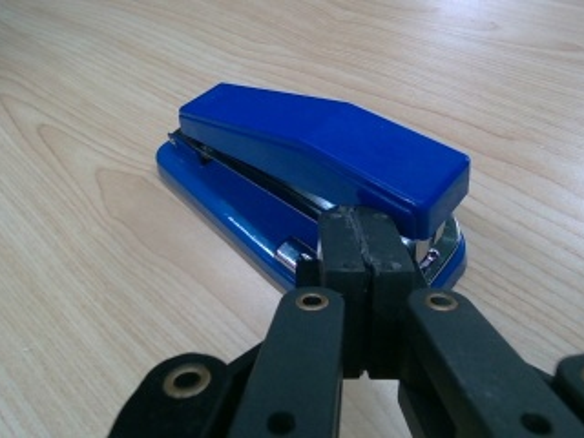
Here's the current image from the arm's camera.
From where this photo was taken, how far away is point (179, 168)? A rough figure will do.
Approx. 18 centimeters.
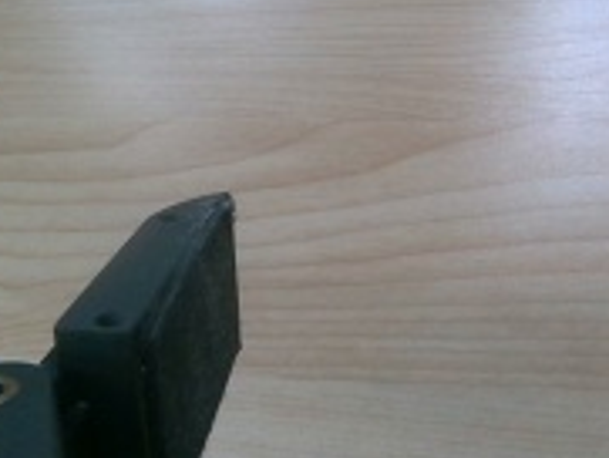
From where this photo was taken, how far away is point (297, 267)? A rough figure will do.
Approx. 18 centimeters.
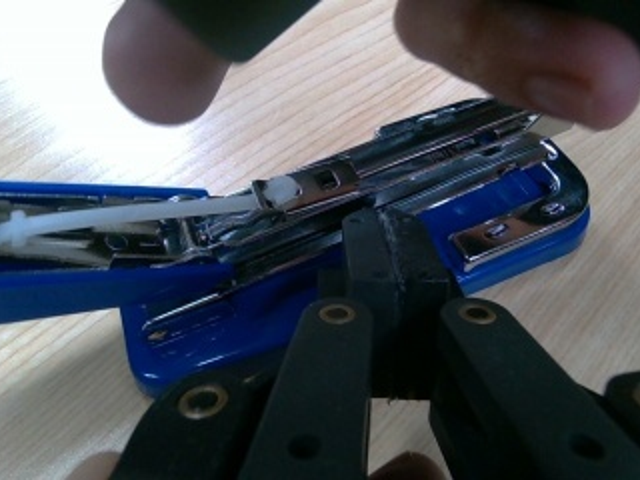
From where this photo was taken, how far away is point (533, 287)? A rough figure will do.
Approx. 12 centimeters.
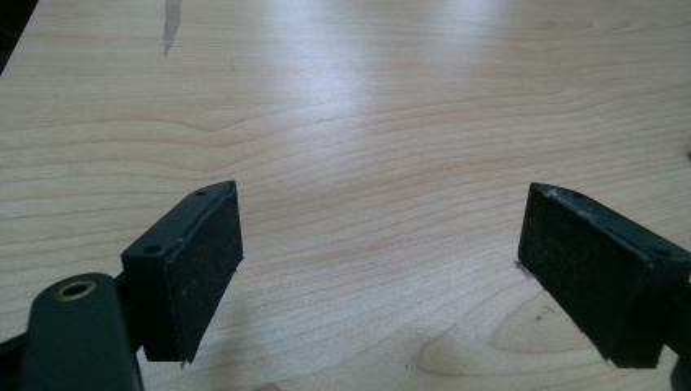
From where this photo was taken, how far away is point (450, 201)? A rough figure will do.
Approx. 15 centimeters.
